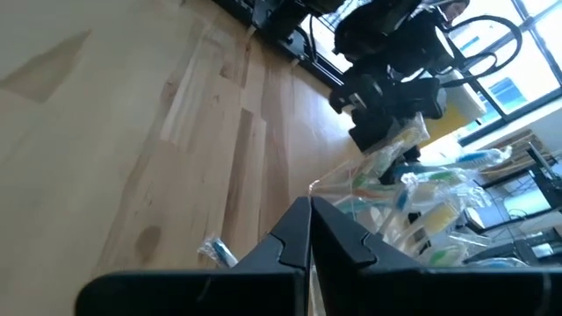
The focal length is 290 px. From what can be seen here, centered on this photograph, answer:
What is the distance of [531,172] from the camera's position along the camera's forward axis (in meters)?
2.98

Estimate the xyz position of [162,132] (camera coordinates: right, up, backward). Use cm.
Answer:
(-13.3, 2.8, -30.3)

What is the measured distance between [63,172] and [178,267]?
0.12 metres

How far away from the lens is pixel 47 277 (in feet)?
0.62

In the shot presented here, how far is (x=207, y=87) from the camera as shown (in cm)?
38.6

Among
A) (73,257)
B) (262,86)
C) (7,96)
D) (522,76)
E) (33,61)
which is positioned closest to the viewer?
(73,257)

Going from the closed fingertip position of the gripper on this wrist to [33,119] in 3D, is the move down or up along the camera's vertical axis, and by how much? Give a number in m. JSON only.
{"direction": "up", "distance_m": 0.050}

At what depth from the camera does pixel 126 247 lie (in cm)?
22.8

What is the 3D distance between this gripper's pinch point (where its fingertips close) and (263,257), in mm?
50

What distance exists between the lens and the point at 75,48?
28.5cm

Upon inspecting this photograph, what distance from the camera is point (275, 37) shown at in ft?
1.81

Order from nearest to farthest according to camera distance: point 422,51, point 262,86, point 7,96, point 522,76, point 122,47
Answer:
point 7,96, point 122,47, point 422,51, point 262,86, point 522,76

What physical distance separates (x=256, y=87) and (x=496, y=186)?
408.9 centimetres

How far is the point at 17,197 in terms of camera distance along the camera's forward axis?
0.653ft

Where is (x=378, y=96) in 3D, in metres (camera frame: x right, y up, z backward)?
(0.104, 0.070, -0.321)

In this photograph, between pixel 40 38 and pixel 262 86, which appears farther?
pixel 262 86

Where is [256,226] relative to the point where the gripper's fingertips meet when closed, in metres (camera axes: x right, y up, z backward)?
(-0.044, -0.059, -0.214)

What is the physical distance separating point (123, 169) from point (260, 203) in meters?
0.15

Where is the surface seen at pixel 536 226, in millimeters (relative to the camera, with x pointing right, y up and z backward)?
(2530, -685, -2843)

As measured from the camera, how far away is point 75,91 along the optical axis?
10.38 inches

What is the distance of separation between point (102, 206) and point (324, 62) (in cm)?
55.2

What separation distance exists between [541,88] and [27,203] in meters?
5.19

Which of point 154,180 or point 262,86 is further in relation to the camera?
point 262,86

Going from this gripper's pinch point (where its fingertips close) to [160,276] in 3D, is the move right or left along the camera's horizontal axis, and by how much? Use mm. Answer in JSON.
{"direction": "left", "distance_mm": 26}

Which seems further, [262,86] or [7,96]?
[262,86]

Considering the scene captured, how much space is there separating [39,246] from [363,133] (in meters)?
0.32

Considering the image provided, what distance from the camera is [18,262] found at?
0.18 meters
